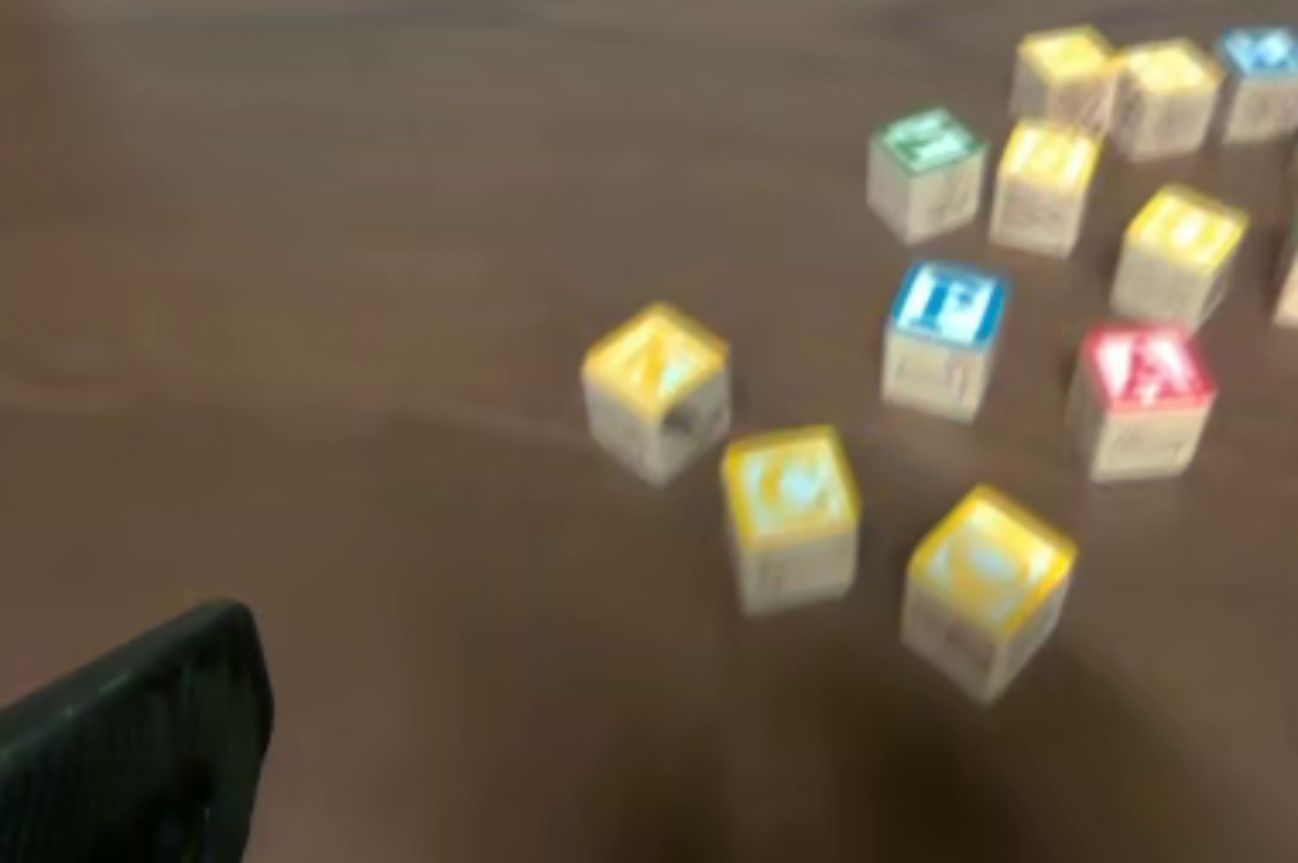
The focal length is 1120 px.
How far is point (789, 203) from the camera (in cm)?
41.0
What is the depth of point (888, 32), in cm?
49.8
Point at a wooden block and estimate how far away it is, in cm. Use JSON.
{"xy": [789, 474], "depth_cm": 28.2}
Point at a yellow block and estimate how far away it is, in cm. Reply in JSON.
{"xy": [994, 559], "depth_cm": 26.4}
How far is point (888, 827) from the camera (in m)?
0.248
